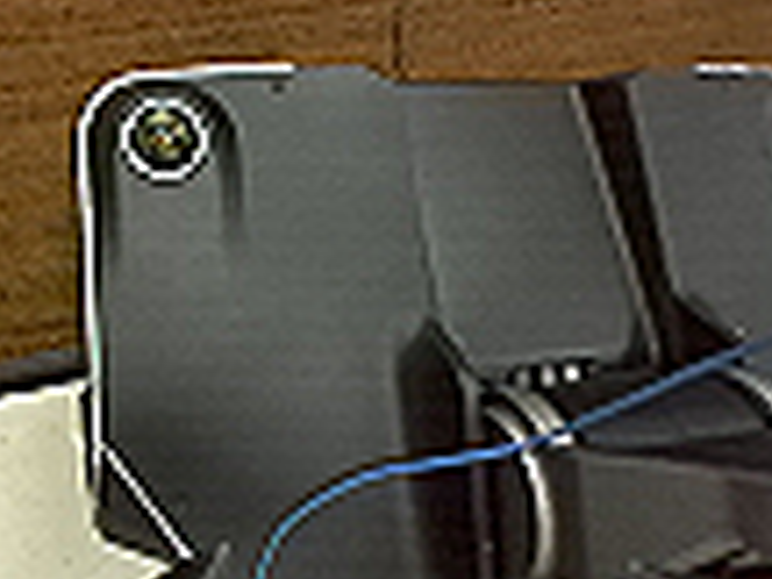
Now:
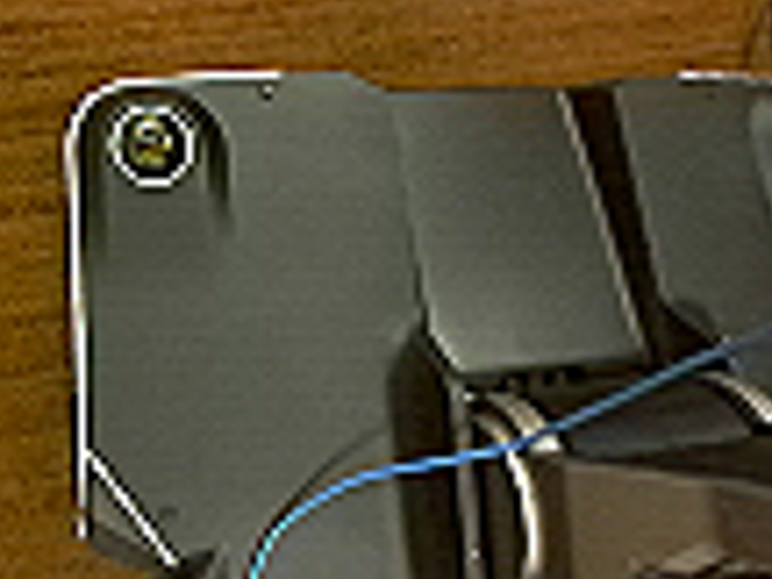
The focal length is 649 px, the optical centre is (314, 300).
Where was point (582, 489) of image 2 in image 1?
[597, 482]
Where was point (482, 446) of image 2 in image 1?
[495, 444]
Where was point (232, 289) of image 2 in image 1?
[244, 283]
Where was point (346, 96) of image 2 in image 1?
[359, 89]
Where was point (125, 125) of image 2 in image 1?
[138, 117]
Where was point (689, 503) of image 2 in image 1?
[706, 496]
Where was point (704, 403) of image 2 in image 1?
[716, 396]
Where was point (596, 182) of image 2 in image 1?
[610, 177]
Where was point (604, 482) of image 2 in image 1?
[617, 479]
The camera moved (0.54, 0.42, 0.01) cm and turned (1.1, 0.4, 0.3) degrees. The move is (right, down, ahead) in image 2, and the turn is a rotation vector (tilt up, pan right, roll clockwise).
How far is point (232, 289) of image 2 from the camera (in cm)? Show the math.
Same point in image 1: (244, 283)
Lens distortion: small
With the camera's turn undone = (244, 283) rotated by (-1.1, -0.4, -0.3) degrees = (239, 296)
Shift in x = 239 - 232 = 7 px, too small to triangulate
Estimated depth ≈ 43.2 cm
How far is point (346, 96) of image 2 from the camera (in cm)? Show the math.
Same point in image 1: (359, 89)
Lens distortion: small
With the camera's turn undone = (359, 89) rotated by (-1.1, -0.4, -0.3) degrees = (353, 103)
Shift in x = 353 - 346 = 7 px, too small to triangulate
Estimated depth ≈ 47.3 cm
